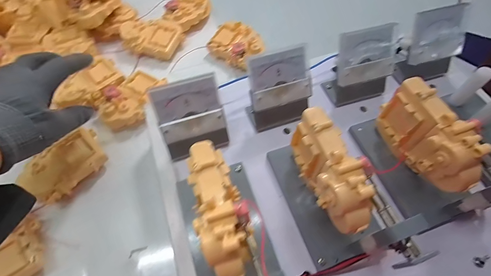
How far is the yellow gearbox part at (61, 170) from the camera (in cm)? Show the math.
Edge pixels: (27, 190), (95, 132)
Actual span ≈ 11.4 cm
Apparent span = √((95 − 27)² + (190 − 132)²) = 89 px
Focal length ≈ 270 px
Depth = focal length × actual span ÷ apparent span = 270 × 11.4 ÷ 89 = 34.6 cm
